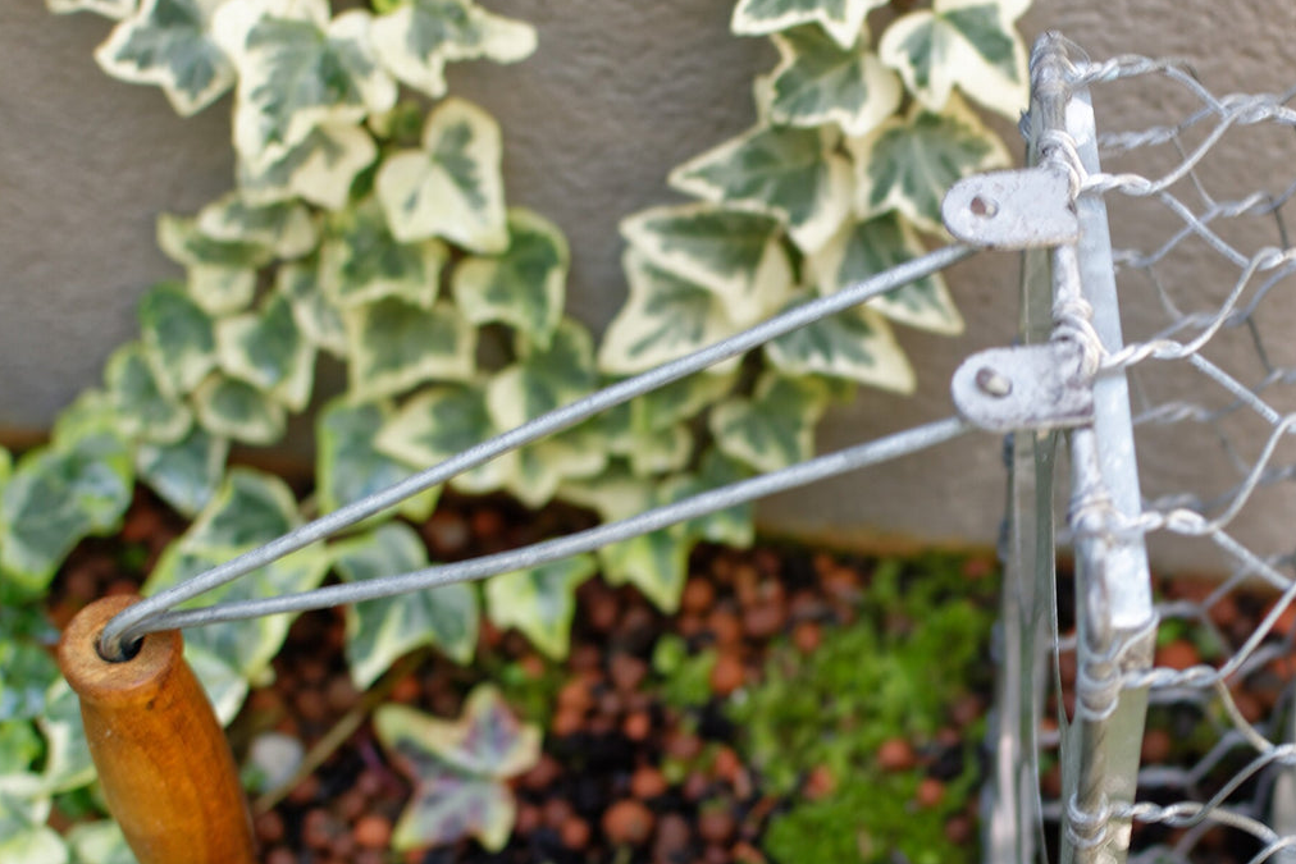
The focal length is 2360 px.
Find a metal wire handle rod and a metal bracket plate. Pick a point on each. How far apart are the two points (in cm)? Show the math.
Metal wire handle rod: pixel (492, 449), depth: about 55.6 cm
Metal bracket plate: pixel (1023, 388), depth: about 52.9 cm
Gap in the image plane: about 12.4 cm
Depth gap = 55.6 - 52.9 = 2.7 cm
Total distance = sqrt(gap in the image plane^2 + depth gap^2) = sqrt(12.4^2 + 2.7^2) = 12.7 cm
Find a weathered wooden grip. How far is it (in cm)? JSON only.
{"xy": [167, 775], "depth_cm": 62.3}
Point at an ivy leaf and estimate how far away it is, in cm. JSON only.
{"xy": [296, 63], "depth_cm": 72.6}
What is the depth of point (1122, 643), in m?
0.510
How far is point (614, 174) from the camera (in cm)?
79.7
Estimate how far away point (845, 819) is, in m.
0.841
